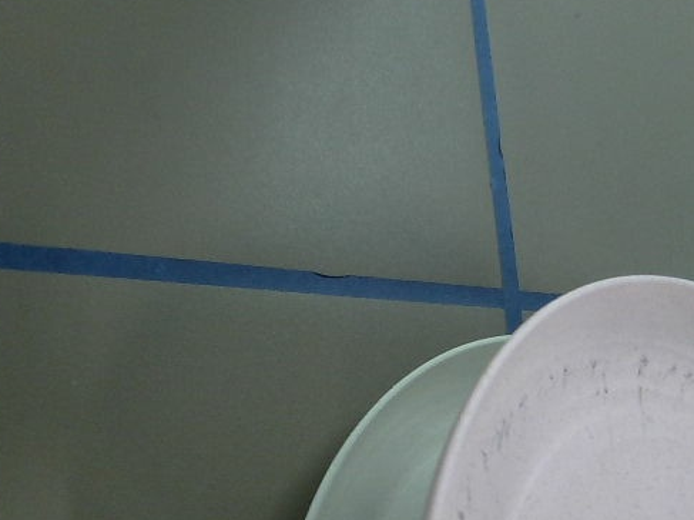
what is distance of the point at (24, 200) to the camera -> The point at (24, 200) sits about 9.9 in away.
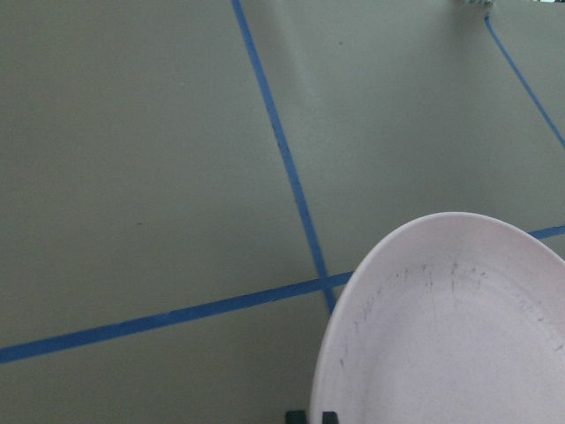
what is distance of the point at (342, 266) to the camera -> The point at (342, 266) sits about 14.4 in away.
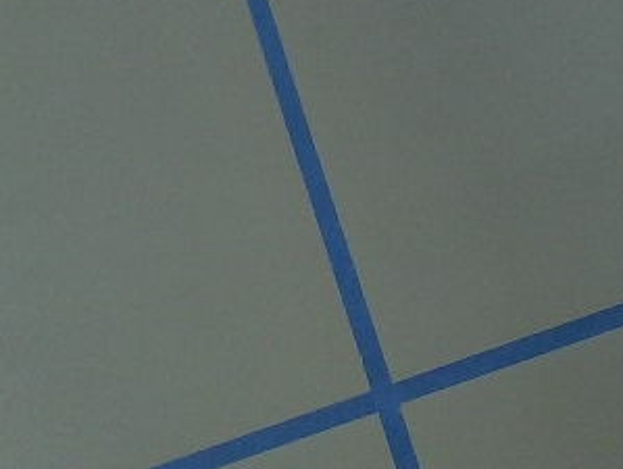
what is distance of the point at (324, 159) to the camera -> The point at (324, 159) sits about 18.2 in away.
